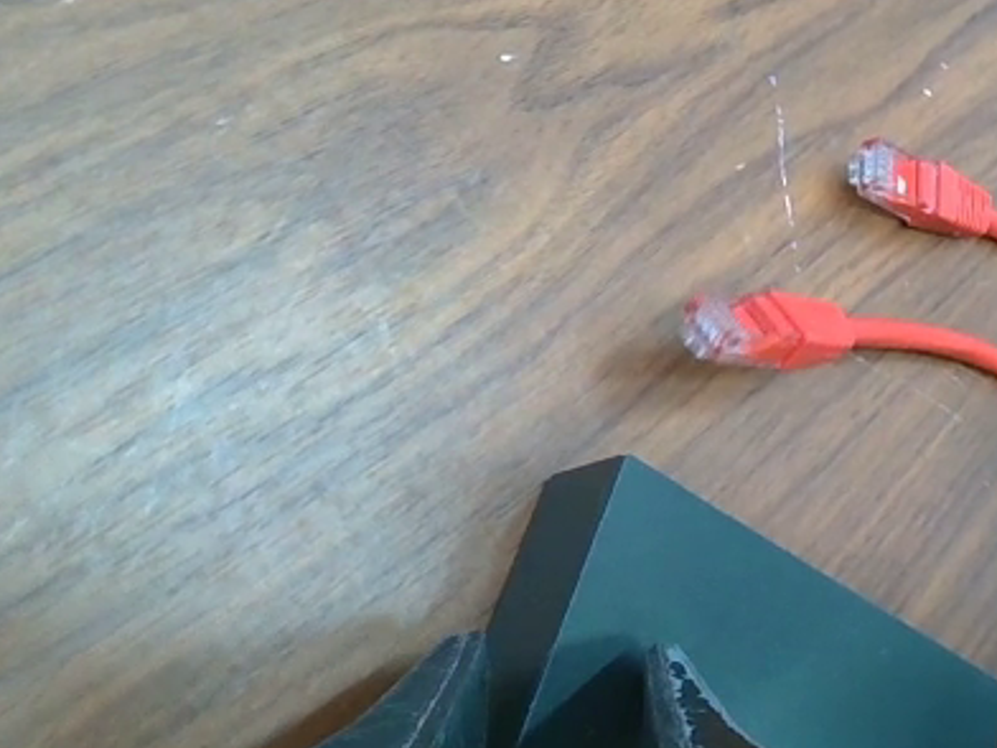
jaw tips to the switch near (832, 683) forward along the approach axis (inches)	0.4
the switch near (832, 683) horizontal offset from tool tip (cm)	right 4.5
